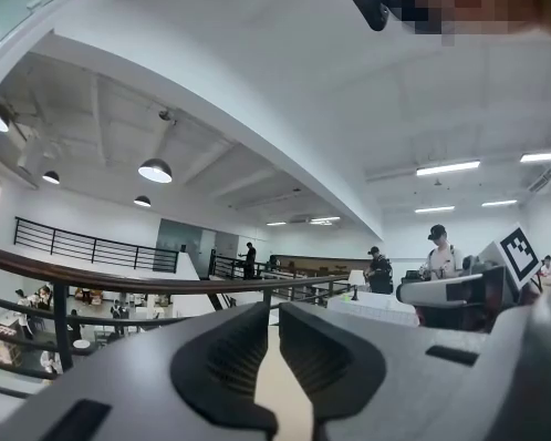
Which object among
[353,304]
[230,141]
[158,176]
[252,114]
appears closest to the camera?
[252,114]

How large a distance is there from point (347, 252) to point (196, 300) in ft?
18.309

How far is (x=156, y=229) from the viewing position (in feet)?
17.068

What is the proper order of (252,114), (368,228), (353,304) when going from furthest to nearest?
(368,228)
(353,304)
(252,114)

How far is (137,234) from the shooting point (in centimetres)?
470.1

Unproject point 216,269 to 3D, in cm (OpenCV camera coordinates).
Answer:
(-262.1, 218.1, 698.4)

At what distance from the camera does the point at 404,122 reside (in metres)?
2.363

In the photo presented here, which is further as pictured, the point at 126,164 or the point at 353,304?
the point at 126,164

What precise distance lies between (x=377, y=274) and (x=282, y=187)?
3856 millimetres

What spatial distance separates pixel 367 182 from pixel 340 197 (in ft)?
8.201

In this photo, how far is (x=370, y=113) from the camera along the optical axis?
2.388 m

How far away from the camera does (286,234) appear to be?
7922 millimetres

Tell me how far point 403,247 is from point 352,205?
172.57 inches

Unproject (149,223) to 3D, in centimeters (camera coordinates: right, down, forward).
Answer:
(-439.0, 7.8, 503.6)

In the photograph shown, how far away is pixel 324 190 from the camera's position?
2163mm

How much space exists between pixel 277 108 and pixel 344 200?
1720 millimetres

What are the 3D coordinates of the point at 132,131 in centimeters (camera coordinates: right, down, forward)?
(-319.0, -201.7, 279.4)

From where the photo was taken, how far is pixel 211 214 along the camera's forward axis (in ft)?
22.165

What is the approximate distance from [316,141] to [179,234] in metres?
5.979

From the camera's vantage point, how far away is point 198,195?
6285 millimetres

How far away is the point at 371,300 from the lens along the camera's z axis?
5.475 ft

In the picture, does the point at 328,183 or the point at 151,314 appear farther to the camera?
the point at 151,314

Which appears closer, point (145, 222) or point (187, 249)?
point (145, 222)
